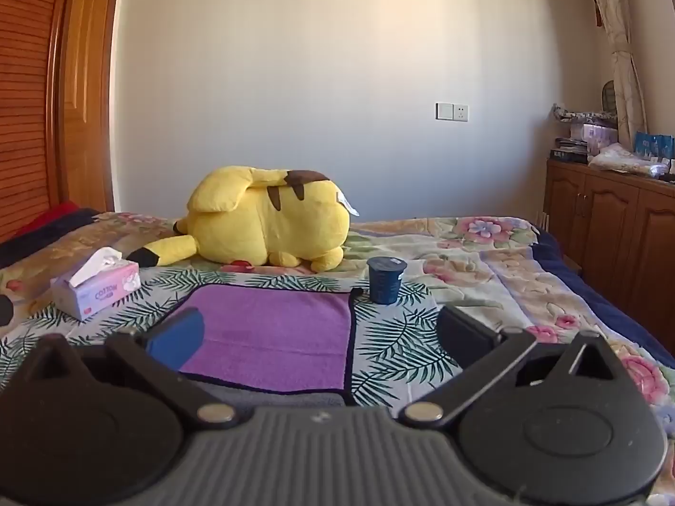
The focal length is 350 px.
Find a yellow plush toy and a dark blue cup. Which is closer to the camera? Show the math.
Yellow plush toy: at (284, 218), depth ≈ 77.0 cm
Dark blue cup: at (385, 270), depth ≈ 55.9 cm
Depths: 55.9 < 77.0
Answer: dark blue cup
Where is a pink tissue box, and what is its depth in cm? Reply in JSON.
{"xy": [111, 284], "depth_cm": 51.4}
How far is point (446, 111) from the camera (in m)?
1.624
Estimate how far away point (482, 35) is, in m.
1.493
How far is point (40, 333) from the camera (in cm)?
39.6
